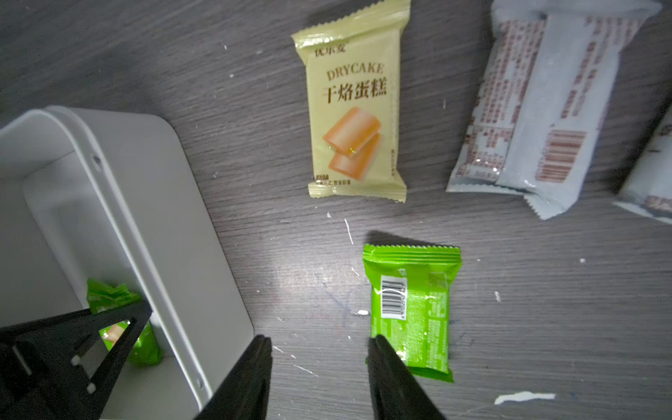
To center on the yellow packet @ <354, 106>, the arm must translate right.
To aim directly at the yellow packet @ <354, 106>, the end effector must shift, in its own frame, up.
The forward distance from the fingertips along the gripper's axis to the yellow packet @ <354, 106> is 63 millimetres.
